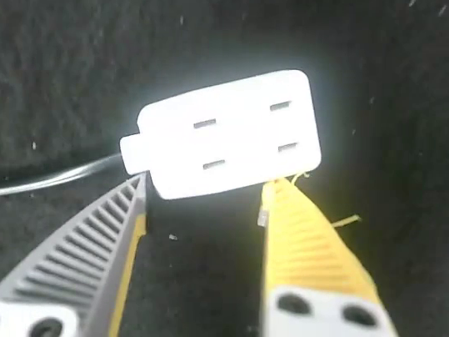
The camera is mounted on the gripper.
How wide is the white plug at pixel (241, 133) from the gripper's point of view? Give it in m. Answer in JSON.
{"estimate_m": 0.032}
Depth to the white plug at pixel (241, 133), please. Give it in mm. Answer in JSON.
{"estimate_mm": 115}
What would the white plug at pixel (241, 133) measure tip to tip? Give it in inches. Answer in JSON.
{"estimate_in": 2.4}
